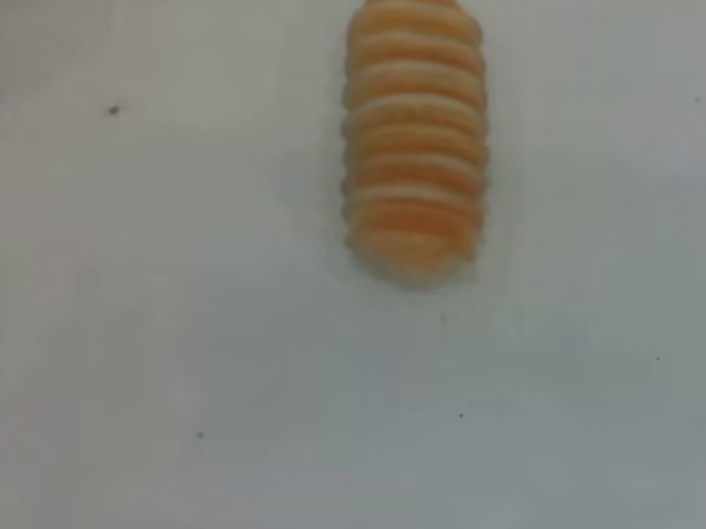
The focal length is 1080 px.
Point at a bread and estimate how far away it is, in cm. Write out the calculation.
Position in the image: (413, 68)
Opposite edges: (346, 133), (485, 135)
Size in the image = √((485 - 346)² + (135 - 133)²) = 139 px
Physical size ≈ 6.0 cm
Depth = focal length · physical size / size in the image = 1080 · 6.0 / 139 = 46.6 cm
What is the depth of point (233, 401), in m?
0.45
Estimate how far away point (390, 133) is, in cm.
45.7
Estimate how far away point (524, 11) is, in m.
0.54
